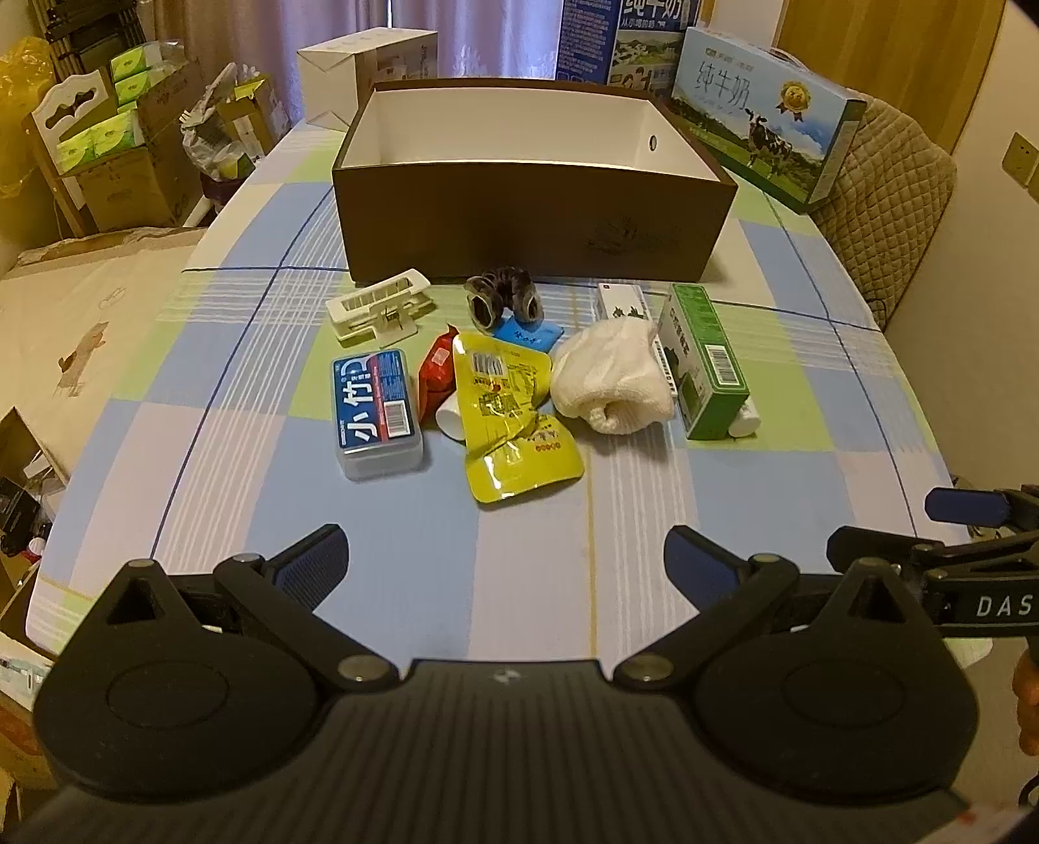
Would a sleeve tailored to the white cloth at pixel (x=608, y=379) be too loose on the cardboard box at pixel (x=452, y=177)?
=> no
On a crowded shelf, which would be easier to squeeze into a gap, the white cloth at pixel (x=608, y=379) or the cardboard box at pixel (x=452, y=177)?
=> the white cloth
